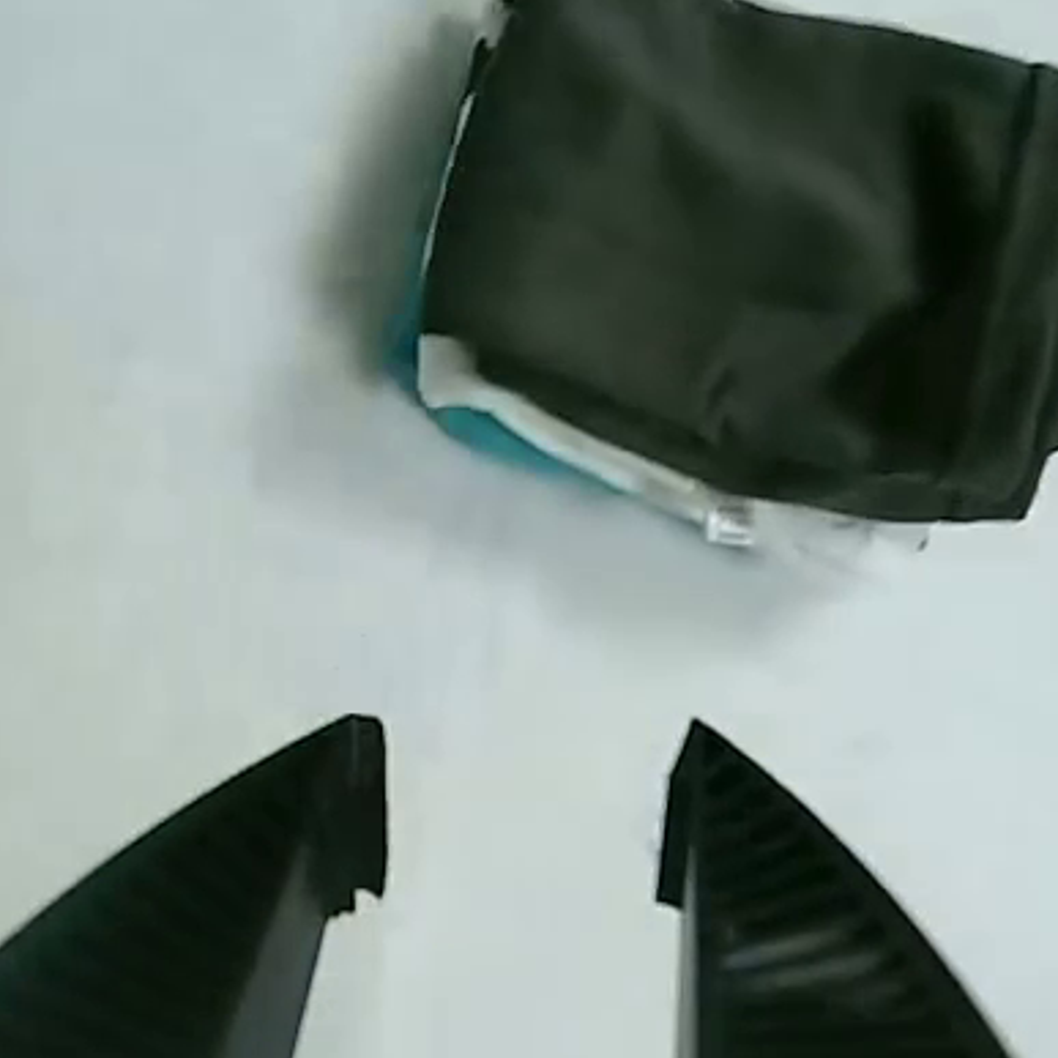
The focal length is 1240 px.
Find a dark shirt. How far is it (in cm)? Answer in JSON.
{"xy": [780, 252], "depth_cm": 31.4}
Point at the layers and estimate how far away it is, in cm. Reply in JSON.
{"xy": [474, 422], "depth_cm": 33.9}
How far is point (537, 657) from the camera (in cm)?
34.5
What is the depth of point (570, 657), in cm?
34.8
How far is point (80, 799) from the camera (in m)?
0.31
